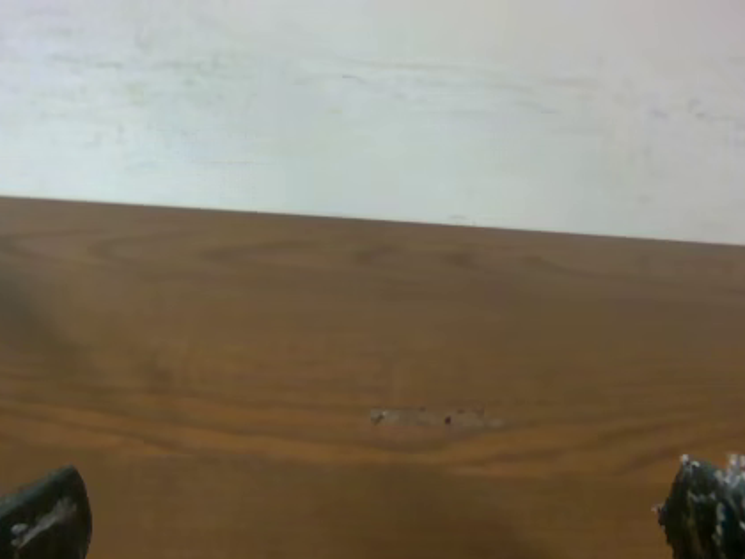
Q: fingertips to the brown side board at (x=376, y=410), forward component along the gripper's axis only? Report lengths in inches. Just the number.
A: 9.3
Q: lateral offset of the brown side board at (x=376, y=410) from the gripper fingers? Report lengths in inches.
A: 0.2 right
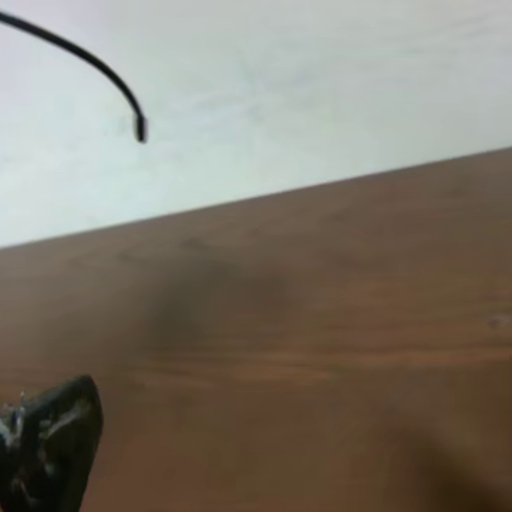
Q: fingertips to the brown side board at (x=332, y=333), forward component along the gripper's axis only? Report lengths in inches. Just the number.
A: 9.6
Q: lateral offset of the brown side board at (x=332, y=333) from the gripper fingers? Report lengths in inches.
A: 0.2 right
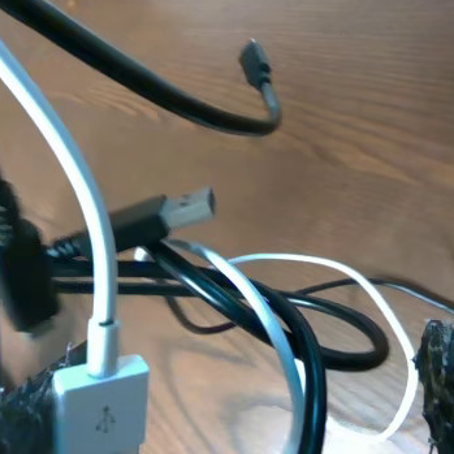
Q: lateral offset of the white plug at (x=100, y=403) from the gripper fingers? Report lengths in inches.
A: 1.2 left
